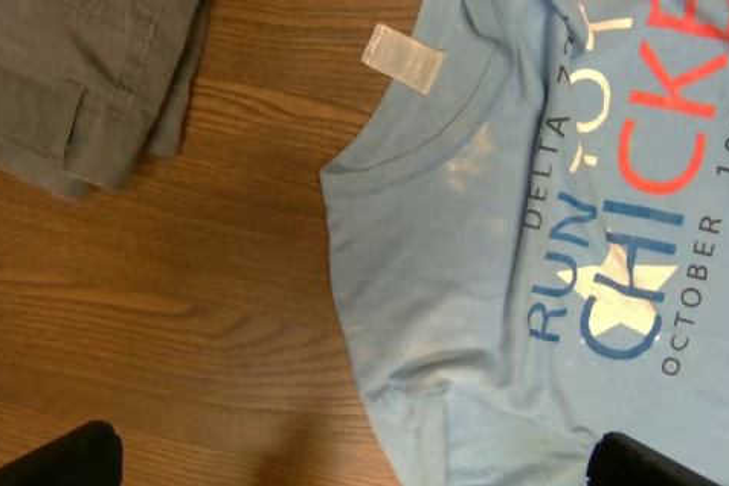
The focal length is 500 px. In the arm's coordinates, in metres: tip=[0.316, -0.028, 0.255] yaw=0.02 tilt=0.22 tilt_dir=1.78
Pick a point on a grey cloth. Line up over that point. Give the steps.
Grey cloth: at (54, 76)
Going straight down, the gripper lands at: (374, 236)
Error right in the image ≈ -0.175 m
Error up in the image ≈ 0.097 m
Image right, in the arm's axes = (cos(yaw), sin(yaw)) = (cos(0.02), sin(0.02)) = (1.000, 0.020)
Image up, in the arm's axes = (-sin(yaw), cos(yaw)) = (-0.020, 1.000)
Move = error right × image right + error up × image up = -0.175 × (1.000, 0.020) + 0.097 × (-0.020, 1.000) = (-0.177, 0.093) m
Goal = tip + move = (0.316, -0.028) + (-0.177, 0.093) = (0.139, 0.065) m
Length of the move = √((-0.177)² + 0.093²) = 0.200 m
Lined up before moving (within 0.02 m)? 0.200 ≥ 0.02, so no
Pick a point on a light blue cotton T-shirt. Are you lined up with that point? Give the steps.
Light blue cotton T-shirt: at (586, 203)
Going straight down, the gripper lands at: (374, 236)
Error right in the image ≈ 0.143 m
Error up in the image ≈ 0.025 m
Image right, in the arm's axes = (cos(yaw), sin(yaw)) = (cos(0.02), sin(0.02)) = (1.000, 0.020)
Image up, in the arm's axes = (-sin(yaw), cos(yaw)) = (-0.020, 1.000)
Move = error right × image right + error up × image up = 0.143 × (1.000, 0.020) + 0.025 × (-0.020, 1.000) = (0.142, 0.028) m
Goal = tip + move = (0.316, -0.028) + (0.142, 0.028) = (0.458, 0.000) m
Length of the move = √(0.142² + 0.028²) = 0.145 m
Lined up (within 0.02 m)? 0.145 ≥ 0.02, so no
